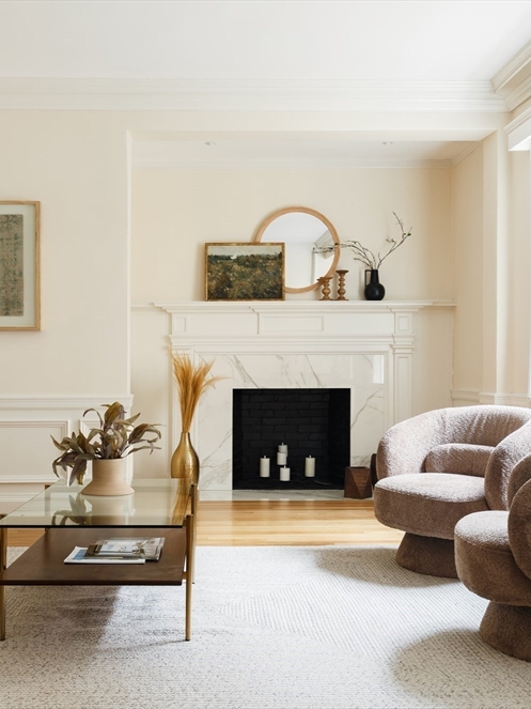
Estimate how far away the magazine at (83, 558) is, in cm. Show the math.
Endpoints: (65, 558), (145, 559)
Real size: about 28.9 cm
Size in the image = sqrt((145 - 65)^2 + (559 - 558)^2) = 80 px
Focal length: about 730 px
Depth = focal length * real size / size in the image = 730 * 28.9 / 80 = 263.7 cm
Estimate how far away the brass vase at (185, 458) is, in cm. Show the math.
Endpoints: (190, 432), (188, 483)
Real size: about 37.0 cm
Size in the image = sqrt((190 - 188)^2 + (483 - 432)^2) = 51 px
Depth = focal length * real size / size in the image = 730 * 37.0 / 51 = 529.6 cm
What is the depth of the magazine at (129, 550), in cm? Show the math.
Endpoints: (86, 549), (161, 549)
Real size: about 28.4 cm
Size in the image = 161 - 86 = 75 px
Depth = focal length * real size / size in the image = 730 * 28.4 / 75 = 276.4 cm
